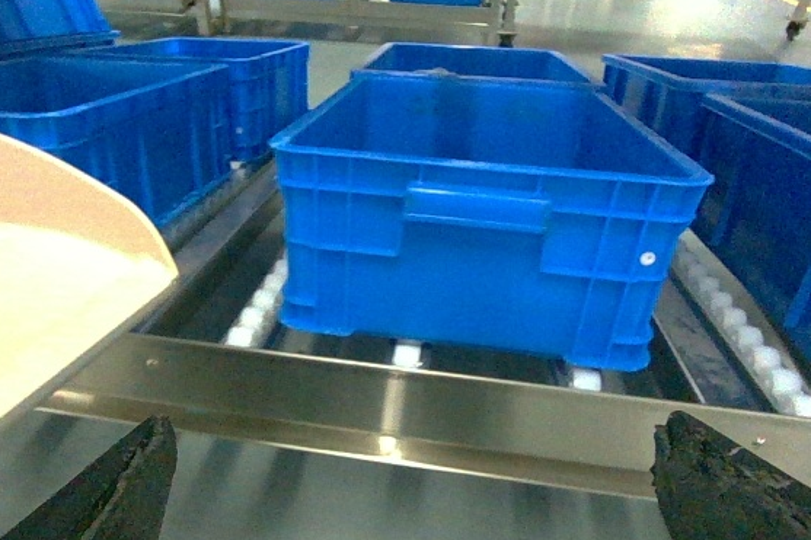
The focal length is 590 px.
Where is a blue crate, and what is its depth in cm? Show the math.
Pixel: (484, 205)
Opposite edges: (277, 173), (687, 225)
Apparent size = sqrt((687 - 277)^2 + (225 - 173)^2) = 413 px
True size ≈ 30.1 cm
Distance from the camera = focal length * true size / apparent size = 590 * 30.1 / 413 = 43.0 cm
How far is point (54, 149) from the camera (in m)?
0.51
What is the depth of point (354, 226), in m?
0.46
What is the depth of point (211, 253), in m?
0.62
